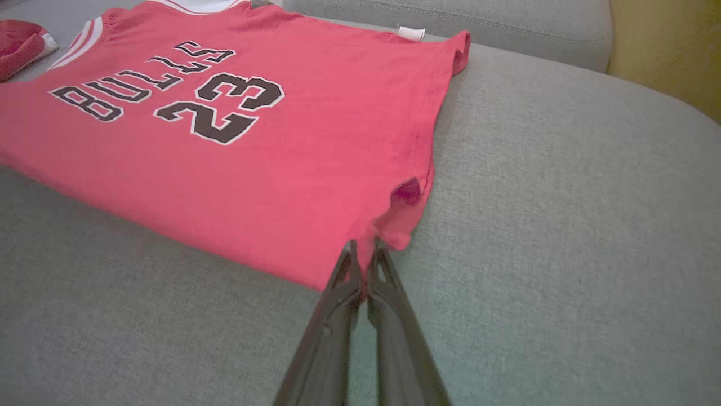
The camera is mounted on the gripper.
Say whether the spot at column 282, row 283 sits closer to the lens than the spot at column 653, row 50 does. Yep.
Say whether the spot at column 69, row 109 sits closer to the lens than the spot at column 492, row 276 does. Nope.
Say whether the spot at column 273, row 132 sits closer to the lens than the spot at column 473, row 110 does. Yep.
Could you tell me how far apart the spot at column 513, row 234 and the spot at column 653, row 50 really are? 42 cm.
What's the camera depth reading for the spot at column 513, row 234? 20 cm.
